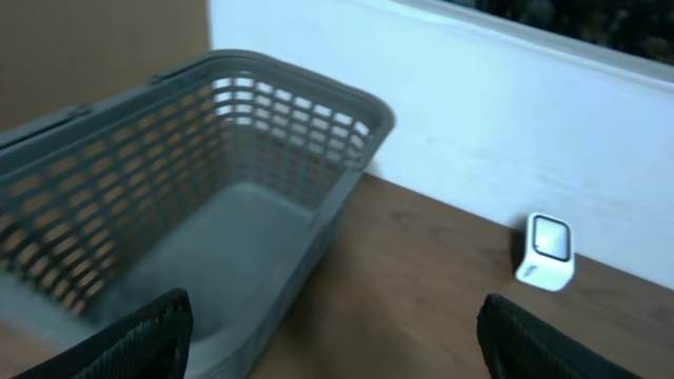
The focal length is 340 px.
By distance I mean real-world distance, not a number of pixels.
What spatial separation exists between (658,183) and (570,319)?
0.934 ft

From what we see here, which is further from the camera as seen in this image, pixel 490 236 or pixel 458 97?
pixel 490 236

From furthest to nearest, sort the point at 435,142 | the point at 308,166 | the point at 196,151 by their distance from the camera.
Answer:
the point at 435,142 → the point at 308,166 → the point at 196,151

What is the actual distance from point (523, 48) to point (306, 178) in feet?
1.364

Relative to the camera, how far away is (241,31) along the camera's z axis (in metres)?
0.713

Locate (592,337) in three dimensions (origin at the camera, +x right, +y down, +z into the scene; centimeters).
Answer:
(43.7, 25.6, 58.7)

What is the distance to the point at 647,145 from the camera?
56.7 centimetres

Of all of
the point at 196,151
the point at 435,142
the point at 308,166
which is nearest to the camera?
the point at 196,151

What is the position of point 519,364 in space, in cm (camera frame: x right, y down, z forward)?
(4.1, 4.0, 7.7)

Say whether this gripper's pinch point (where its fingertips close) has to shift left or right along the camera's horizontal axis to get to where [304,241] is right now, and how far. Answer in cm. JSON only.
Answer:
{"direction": "left", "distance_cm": 2.9}

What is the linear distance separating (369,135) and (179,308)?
422 mm

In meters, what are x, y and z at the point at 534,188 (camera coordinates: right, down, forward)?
(0.392, -0.002, 0.686)

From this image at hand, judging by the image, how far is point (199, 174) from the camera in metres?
0.565

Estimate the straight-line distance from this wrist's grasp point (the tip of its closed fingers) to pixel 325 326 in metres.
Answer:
0.463

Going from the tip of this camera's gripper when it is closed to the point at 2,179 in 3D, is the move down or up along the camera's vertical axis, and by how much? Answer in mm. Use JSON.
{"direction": "up", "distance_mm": 43}

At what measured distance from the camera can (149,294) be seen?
48.0 centimetres

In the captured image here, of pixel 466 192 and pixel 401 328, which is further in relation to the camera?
pixel 466 192

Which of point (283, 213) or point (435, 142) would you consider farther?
point (435, 142)

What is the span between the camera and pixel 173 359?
86 millimetres

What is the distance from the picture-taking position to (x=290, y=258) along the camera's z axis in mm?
276

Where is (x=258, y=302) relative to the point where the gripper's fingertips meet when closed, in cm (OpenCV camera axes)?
(-5.7, 4.6, 14.6)

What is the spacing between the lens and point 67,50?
18.64 inches

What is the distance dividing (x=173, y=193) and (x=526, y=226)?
2.125 ft

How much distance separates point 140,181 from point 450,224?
0.583 meters

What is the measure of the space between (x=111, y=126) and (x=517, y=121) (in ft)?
2.073

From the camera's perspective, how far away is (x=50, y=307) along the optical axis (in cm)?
20.6

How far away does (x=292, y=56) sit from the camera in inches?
27.82
